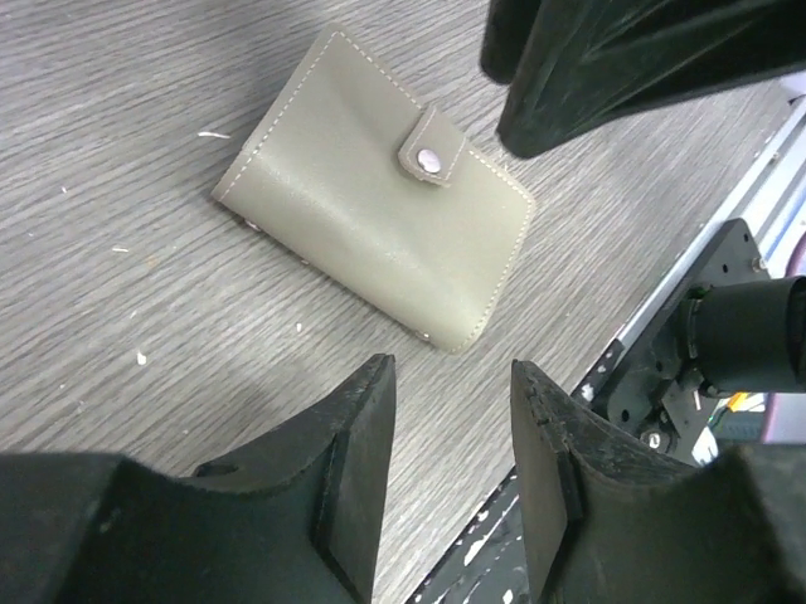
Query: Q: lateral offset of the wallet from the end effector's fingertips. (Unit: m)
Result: left 0.031 m
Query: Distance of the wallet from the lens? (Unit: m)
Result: 0.181 m
